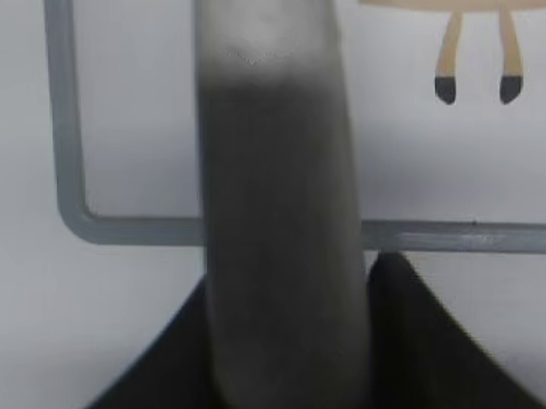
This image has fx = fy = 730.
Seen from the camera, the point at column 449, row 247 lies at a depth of 19.2 cm.
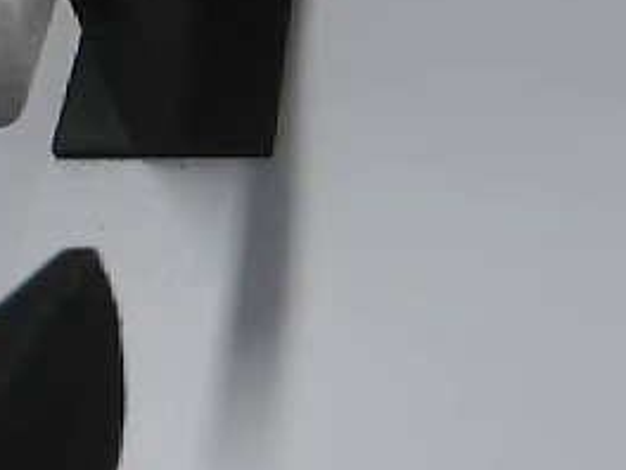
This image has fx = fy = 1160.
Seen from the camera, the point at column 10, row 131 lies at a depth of 43.2 cm.
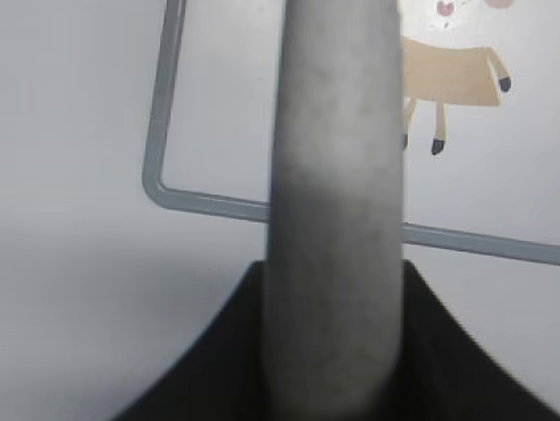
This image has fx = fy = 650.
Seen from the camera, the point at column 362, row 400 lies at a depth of 8.9 cm.
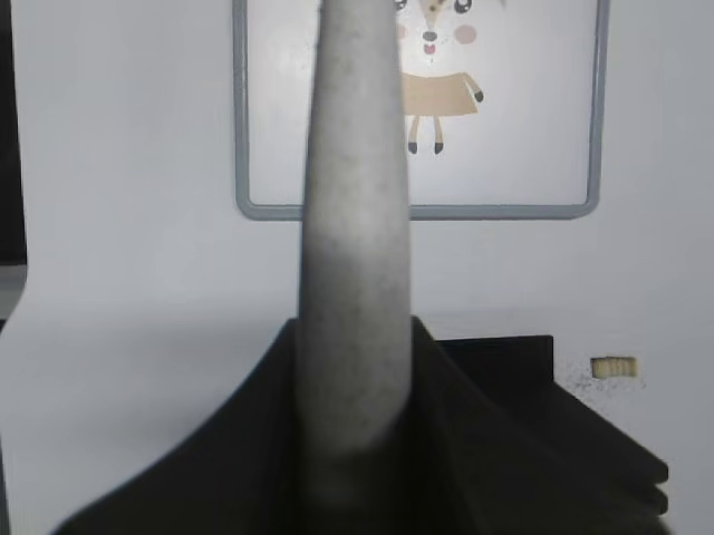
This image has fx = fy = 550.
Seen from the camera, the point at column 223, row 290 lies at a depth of 33.2 cm.
